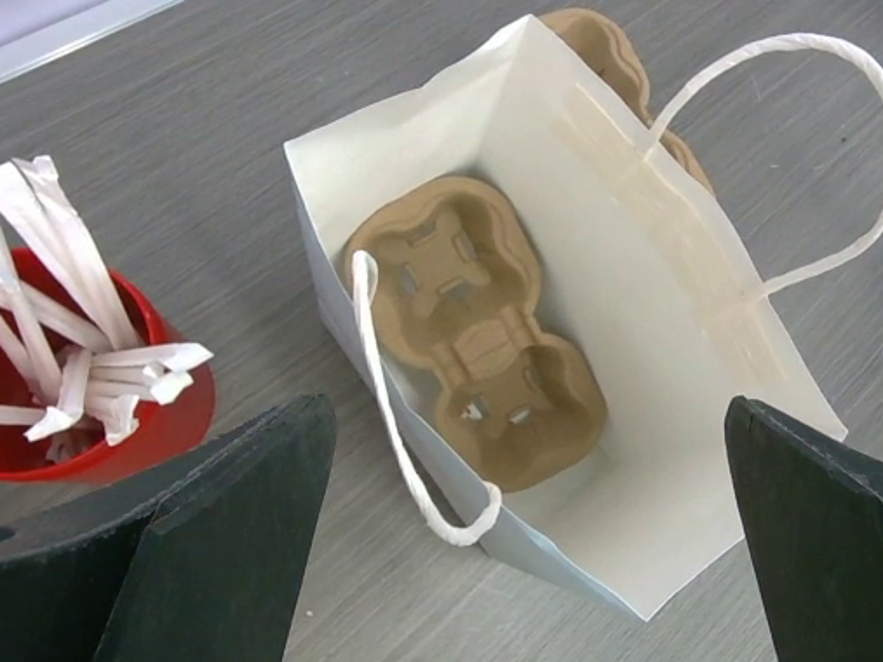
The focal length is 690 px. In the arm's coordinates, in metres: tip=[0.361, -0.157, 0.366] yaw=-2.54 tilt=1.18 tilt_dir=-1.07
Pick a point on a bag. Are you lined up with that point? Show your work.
Bag: at (699, 338)
Where the gripper would land, going straight down: (411, 491)
Error right in the picture: about 0.117 m
Error up in the picture: about 0.061 m
Picture right, in the arm's axes = (cos(yaw), sin(yaw)) = (cos(-2.54), sin(-2.54)) = (-0.824, -0.566)
Picture up, in the arm's axes = (-sin(yaw), cos(yaw)) = (0.566, -0.824)
Move = error right * picture right + error up * picture up = 0.117 * (-0.824, -0.566) + 0.061 * (0.566, -0.824) = (-0.062, -0.116) m
New position = tip + move = (0.361, -0.157) + (-0.062, -0.116) = (0.299, -0.273) m
Distance to move = sqrt((-0.062)^2 + (-0.116)^2) = 0.132 m
Lined up (within 0.02 m)? 0.132 >= 0.02, so no
